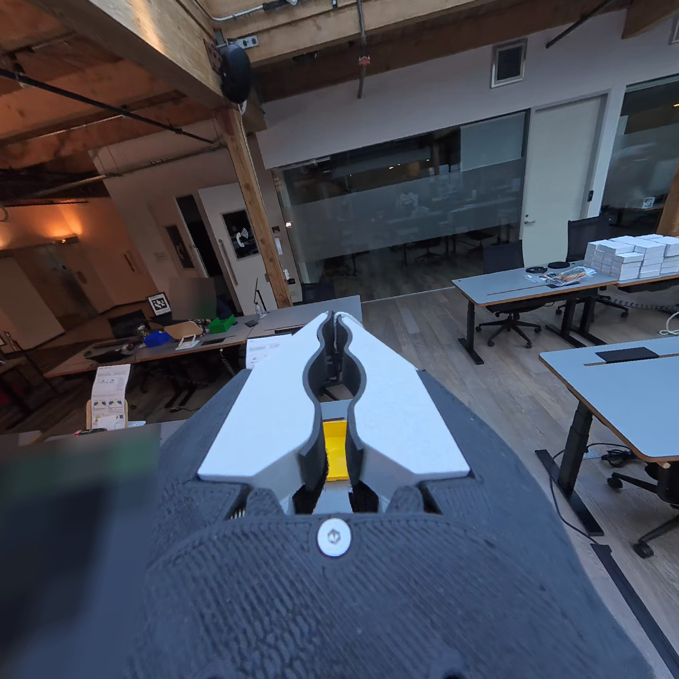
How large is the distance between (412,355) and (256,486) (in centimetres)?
351.4

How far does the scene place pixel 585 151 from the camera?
4.147 m

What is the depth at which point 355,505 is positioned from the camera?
1.148 metres

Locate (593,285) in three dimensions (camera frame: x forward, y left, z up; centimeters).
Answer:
(252.8, -225.8, 48.2)

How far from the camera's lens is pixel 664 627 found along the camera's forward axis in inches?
48.64

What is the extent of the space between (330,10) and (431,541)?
393.5cm

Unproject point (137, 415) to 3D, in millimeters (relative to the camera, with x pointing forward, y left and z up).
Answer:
(3486, 2473, -928)

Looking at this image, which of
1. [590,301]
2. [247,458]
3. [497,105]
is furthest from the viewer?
[497,105]

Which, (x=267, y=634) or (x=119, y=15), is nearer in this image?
(x=267, y=634)

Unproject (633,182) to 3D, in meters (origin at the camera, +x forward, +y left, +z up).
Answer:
(4.333, -4.467, 2.386)

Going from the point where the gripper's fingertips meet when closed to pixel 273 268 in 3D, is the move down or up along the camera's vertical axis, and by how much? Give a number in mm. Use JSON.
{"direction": "up", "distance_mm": 904}

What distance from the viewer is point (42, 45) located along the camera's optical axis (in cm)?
234.1

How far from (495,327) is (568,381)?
2.302 meters

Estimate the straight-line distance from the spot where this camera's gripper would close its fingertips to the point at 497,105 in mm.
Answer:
5341

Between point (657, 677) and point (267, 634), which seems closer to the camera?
point (267, 634)

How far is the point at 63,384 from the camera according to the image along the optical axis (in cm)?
476.3

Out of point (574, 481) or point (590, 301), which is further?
point (590, 301)

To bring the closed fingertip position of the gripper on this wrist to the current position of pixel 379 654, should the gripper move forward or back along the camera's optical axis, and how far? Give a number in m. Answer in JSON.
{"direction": "back", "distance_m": 0.115}

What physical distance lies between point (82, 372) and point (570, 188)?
23.048 ft

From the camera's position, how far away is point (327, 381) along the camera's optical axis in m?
3.199

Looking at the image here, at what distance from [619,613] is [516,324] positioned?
2585 millimetres

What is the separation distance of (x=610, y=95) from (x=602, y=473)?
4.940m

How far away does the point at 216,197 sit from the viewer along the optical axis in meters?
4.743

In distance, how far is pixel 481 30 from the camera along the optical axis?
351.2 centimetres

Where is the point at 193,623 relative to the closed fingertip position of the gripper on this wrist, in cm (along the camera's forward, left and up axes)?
(-11.2, 1.9, -5.4)

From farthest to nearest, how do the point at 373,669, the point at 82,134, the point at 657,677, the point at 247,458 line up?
the point at 82,134 → the point at 657,677 → the point at 247,458 → the point at 373,669

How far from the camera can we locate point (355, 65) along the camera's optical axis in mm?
3687
